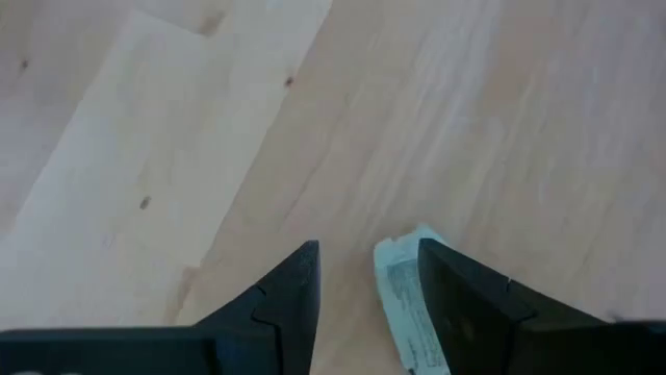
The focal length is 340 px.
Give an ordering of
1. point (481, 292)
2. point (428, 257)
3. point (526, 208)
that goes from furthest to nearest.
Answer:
point (526, 208), point (428, 257), point (481, 292)

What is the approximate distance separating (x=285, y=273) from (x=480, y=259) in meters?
0.088

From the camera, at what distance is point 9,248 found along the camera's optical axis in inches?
6.09

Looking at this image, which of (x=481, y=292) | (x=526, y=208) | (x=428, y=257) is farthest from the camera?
(x=526, y=208)

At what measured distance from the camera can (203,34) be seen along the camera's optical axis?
0.160 m

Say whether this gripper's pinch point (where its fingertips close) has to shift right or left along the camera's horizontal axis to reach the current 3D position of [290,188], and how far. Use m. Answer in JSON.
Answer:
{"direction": "left", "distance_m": 0.029}

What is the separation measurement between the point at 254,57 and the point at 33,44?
4.59 inches

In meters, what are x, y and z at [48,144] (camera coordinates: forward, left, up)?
(0.160, 0.138, 0.023)

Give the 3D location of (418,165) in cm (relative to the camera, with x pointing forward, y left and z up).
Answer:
(14.2, -3.5, 1.1)

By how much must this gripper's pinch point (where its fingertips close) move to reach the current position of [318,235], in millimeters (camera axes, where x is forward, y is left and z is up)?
(32, 17, 0)

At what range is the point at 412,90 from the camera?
14.6cm

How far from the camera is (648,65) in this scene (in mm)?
138

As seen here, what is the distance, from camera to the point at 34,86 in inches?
6.52

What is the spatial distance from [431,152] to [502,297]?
8.5 centimetres

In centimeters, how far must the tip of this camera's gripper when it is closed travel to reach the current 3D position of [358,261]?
3.1

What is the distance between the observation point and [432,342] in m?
0.127

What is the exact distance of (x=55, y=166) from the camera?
0.520ft

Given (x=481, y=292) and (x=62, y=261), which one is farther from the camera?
(x=62, y=261)

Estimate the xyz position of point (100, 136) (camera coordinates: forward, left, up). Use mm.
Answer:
(158, 111, 26)

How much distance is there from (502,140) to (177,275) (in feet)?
0.491

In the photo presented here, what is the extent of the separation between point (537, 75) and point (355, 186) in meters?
0.091

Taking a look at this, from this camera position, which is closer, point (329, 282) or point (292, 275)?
point (292, 275)

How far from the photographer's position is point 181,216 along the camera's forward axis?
14.9 cm

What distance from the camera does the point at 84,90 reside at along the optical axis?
162 millimetres

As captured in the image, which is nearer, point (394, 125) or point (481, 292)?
point (481, 292)

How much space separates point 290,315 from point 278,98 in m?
0.110

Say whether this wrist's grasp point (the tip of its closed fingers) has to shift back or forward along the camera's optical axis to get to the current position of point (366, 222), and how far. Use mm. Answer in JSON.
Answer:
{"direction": "forward", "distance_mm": 31}
